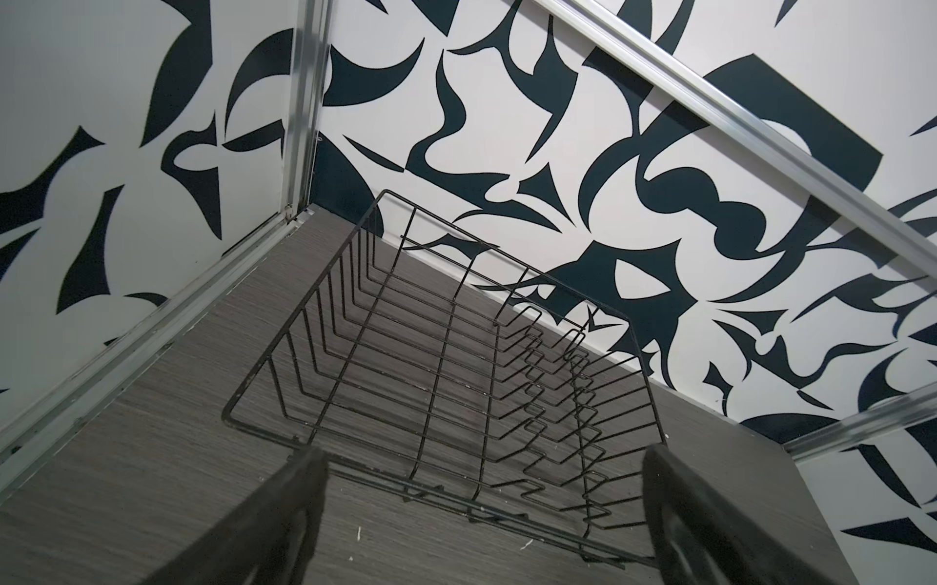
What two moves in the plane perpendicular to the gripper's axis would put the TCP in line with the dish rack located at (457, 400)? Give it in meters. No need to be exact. 0.03 m to the left; 0.23 m down
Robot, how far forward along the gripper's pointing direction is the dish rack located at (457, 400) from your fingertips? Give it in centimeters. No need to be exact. 25 cm
